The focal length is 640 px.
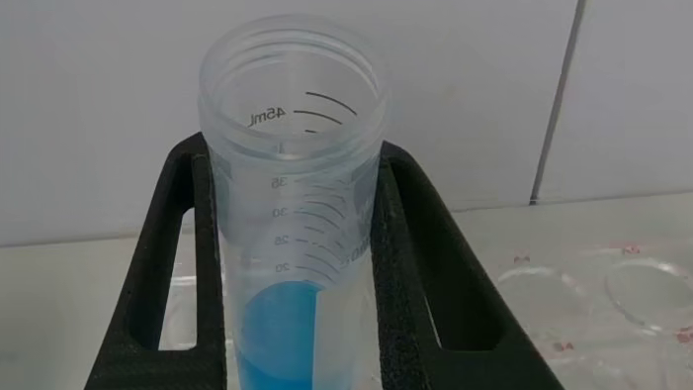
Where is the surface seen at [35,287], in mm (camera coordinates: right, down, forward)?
(-171, 51, 330)

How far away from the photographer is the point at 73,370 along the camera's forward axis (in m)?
0.30

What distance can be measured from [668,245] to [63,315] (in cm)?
32.0

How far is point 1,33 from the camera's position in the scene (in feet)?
0.85

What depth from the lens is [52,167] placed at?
0.31 metres

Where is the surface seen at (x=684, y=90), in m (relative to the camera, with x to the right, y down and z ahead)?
(0.162, -0.051, 0.339)

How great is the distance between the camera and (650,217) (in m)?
0.38

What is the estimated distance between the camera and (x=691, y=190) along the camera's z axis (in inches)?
15.58

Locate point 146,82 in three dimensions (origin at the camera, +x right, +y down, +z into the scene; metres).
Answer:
(-0.093, -0.052, 0.286)

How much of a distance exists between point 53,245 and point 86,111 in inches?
3.97

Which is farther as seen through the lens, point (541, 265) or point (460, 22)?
point (541, 265)

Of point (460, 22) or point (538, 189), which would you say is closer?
point (460, 22)

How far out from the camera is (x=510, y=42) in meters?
0.30

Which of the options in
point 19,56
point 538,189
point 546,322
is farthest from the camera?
point 538,189

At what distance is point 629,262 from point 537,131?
3.23 inches

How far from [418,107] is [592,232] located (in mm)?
122

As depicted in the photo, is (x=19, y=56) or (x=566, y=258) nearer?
(x=19, y=56)

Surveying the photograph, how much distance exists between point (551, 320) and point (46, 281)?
10.22 inches

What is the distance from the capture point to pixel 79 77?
0.28 metres

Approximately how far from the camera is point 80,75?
10.94 inches

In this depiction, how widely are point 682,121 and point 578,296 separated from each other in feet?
0.35

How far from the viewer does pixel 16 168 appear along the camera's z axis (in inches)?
12.13

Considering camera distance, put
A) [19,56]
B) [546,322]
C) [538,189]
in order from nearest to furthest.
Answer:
[19,56] < [546,322] < [538,189]
